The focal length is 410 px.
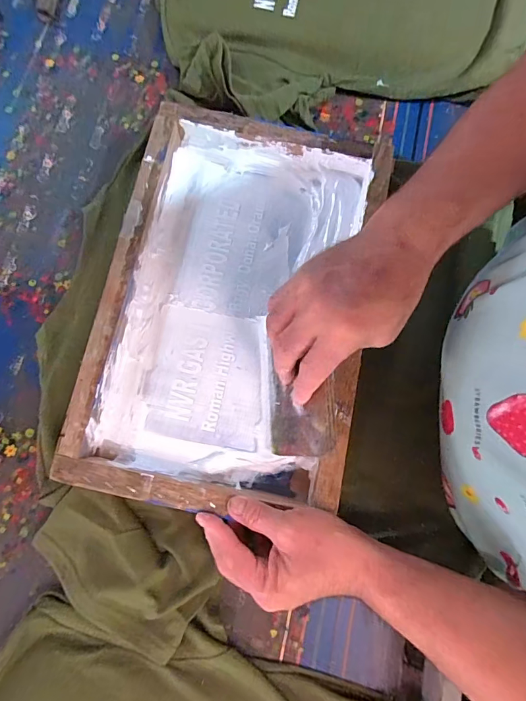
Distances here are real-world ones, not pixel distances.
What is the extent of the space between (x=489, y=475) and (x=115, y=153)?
551mm

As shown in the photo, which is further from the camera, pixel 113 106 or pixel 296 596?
pixel 113 106

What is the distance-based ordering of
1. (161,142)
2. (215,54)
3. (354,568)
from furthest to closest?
(215,54)
(161,142)
(354,568)

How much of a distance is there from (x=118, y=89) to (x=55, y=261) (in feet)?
0.841

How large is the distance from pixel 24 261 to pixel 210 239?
9.09 inches

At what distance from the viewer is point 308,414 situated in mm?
361

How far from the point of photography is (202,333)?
1.521 ft

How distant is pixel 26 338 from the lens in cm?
48.0

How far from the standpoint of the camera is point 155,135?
465 mm

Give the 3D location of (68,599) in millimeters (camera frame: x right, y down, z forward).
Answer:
(-190, 244, 402)

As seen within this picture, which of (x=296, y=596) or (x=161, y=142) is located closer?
(x=296, y=596)

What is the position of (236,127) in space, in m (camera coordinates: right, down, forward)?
(-0.030, -0.256, 0.471)

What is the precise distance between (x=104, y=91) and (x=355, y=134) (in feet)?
1.135

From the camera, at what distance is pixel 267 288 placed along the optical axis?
0.472m

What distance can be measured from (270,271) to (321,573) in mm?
311

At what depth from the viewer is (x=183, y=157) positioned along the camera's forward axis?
50.7 cm

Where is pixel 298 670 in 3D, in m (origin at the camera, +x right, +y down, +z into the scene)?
(0.036, 0.317, 0.407)

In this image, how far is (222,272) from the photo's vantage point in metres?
0.479

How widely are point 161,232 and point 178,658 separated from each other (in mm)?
449

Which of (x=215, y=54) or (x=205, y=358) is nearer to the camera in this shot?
(x=205, y=358)

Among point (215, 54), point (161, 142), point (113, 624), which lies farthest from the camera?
point (215, 54)

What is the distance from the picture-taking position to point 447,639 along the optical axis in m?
0.318

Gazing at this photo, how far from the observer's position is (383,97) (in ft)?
1.793
